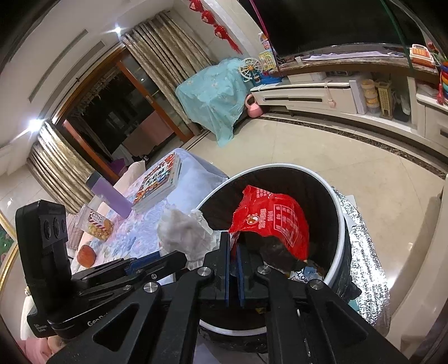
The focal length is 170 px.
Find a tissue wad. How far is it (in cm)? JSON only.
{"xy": [185, 232], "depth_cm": 15.2}
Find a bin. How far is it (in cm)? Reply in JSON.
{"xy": [280, 166], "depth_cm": 20.2}
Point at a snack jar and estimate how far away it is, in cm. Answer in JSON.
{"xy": [98, 221], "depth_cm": 50.0}
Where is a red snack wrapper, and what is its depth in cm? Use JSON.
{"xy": [274, 221], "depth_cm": 9.8}
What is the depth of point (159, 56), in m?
1.807
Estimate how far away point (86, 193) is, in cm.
218.4
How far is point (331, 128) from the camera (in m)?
0.948
